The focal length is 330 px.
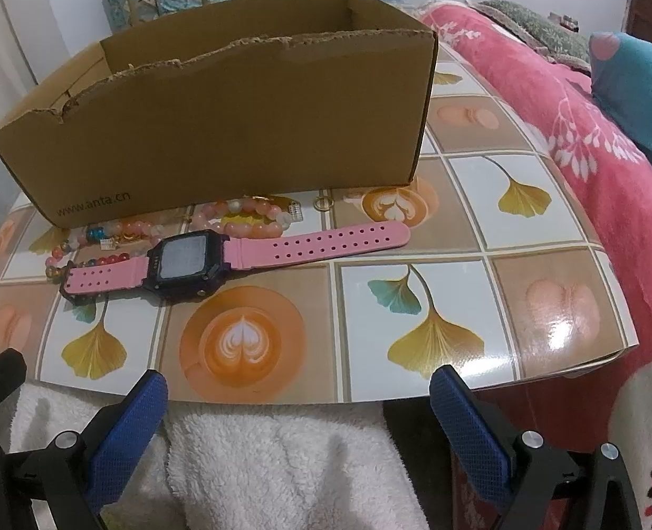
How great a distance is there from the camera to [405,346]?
155 millimetres

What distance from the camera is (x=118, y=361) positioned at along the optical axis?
0.149 meters

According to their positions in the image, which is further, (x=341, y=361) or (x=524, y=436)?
(x=341, y=361)

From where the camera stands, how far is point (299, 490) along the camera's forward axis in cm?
12.7

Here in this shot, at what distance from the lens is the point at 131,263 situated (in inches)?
6.85

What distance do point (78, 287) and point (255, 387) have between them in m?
0.132

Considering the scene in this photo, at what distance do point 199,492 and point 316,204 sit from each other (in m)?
0.185

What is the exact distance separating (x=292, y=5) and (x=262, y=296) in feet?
1.074

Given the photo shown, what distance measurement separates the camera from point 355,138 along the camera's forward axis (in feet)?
0.607

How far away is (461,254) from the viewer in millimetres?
188

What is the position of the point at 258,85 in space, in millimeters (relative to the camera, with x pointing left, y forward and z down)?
(33, 148, -94)

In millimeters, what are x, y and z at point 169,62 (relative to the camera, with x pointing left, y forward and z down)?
(76, 126, -104)

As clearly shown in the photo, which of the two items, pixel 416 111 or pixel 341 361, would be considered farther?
pixel 416 111

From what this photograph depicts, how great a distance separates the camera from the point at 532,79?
0.321m

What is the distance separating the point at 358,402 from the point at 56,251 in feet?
0.797

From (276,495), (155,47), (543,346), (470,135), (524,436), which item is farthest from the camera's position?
(155,47)

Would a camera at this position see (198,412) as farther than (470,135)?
No

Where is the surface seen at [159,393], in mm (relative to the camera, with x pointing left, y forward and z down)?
(58, 96, 45)

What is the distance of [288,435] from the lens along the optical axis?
5.39 inches

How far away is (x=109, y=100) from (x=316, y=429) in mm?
205

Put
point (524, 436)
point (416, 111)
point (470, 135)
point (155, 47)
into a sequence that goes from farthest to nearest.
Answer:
point (155, 47)
point (470, 135)
point (416, 111)
point (524, 436)

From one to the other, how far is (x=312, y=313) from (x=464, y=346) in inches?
3.26

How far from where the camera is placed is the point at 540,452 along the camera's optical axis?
2.28 inches
